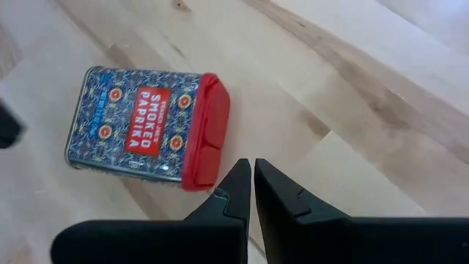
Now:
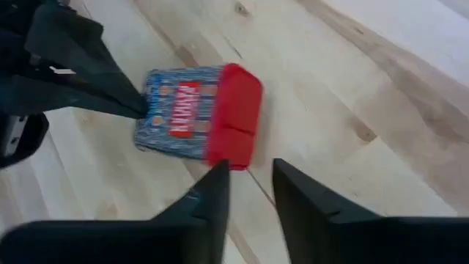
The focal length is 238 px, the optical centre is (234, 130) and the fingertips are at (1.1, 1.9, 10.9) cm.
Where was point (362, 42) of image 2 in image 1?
[305, 35]
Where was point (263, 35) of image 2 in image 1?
[206, 31]
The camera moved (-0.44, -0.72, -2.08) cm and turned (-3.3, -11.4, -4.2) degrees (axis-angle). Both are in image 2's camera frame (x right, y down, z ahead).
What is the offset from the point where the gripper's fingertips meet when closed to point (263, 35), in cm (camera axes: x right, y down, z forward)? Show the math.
Match in image 1: (206, 31)
Lens distortion: small
With the camera's turn undone = (206, 31) rotated by (3.3, 11.4, 4.2) degrees = (261, 14)
Disparity in y = 14 - 35 = -21 px
Pixels from centre = 14 - 130 = -116 px
Depth = (focal length × move down - pixels from centre × move ahead) / disparity = (238 × (-0.72) - (-116) × (-2.08)) / (-21) = (-171.36 - 241.28) / (-21) = -412.64 / (-21) = 19.6 cm
Right of the camera = (x - centre x) × depth / focal length = (263 - 234) × 19.6 / 238 = 2.4 cm
Down from the camera = (y - centre y) × depth / focal length = (35 - 130) × 19.6 / 238 = -7.8 cm
From the fingertips = (right, down, depth) - fingertips = (2.4, -7.8, 19.6) - (1.1, 1.9, 10.9) = (1.3, -9.7, 8.7) cm
Would the fingertips close on that exact spot? no
